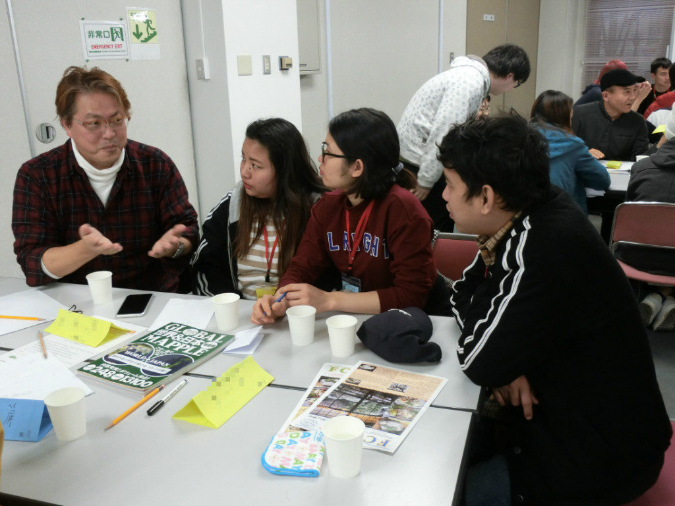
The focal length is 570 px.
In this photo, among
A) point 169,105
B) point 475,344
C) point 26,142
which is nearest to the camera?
point 475,344

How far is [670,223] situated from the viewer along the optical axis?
267 centimetres

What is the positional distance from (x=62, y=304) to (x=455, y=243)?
136cm

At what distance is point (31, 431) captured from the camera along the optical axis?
109 cm

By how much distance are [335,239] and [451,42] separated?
183 inches

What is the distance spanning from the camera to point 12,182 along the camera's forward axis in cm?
279

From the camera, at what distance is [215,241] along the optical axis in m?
2.16

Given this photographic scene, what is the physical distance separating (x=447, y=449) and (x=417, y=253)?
0.83m

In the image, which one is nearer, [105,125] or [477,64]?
[105,125]

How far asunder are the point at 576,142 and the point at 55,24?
2856mm

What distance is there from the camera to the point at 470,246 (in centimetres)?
208

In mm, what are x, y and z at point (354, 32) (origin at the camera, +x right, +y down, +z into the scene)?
(146, -1845, 4738)

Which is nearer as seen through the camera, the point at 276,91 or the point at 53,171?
the point at 53,171

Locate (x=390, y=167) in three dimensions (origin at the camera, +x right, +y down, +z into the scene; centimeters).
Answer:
(18, -28, 187)

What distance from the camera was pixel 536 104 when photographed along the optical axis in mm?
3500

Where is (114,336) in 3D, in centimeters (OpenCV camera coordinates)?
(-62, 23, 158)

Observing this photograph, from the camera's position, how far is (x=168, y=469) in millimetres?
1008

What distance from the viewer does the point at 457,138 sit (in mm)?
1353

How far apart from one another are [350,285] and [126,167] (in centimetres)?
96

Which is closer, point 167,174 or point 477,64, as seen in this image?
point 167,174

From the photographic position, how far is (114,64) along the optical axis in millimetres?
3215

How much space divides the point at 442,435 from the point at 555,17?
7470 mm

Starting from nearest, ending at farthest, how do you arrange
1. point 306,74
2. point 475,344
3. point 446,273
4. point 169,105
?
point 475,344 → point 446,273 → point 169,105 → point 306,74
